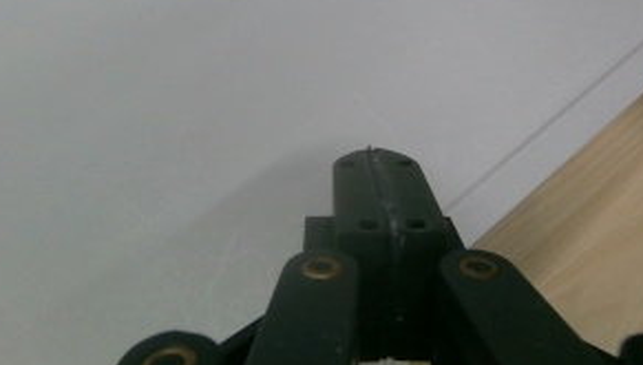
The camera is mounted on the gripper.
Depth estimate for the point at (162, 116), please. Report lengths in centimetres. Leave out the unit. 13.0
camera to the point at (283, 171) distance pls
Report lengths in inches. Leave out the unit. 4.9
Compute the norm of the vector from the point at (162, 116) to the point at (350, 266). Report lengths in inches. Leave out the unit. 3.2
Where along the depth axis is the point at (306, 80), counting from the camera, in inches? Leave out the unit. 5.3
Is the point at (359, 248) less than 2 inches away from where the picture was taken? no
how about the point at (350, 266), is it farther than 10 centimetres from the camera no
